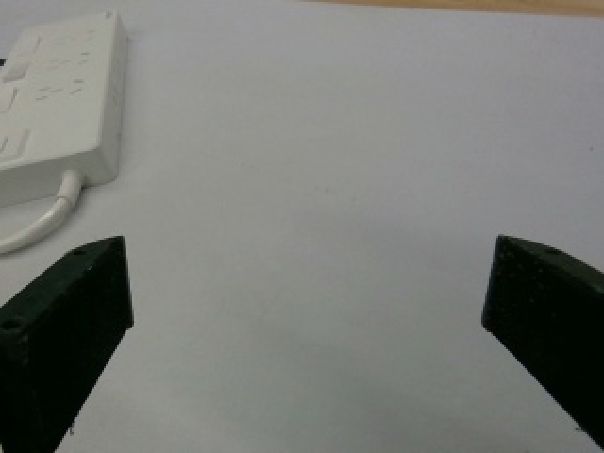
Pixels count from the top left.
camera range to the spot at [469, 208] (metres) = 0.20
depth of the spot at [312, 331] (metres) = 0.16
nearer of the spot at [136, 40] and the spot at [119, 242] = spot at [119, 242]
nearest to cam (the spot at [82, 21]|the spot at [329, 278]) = spot at [329, 278]
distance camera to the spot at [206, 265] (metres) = 0.18
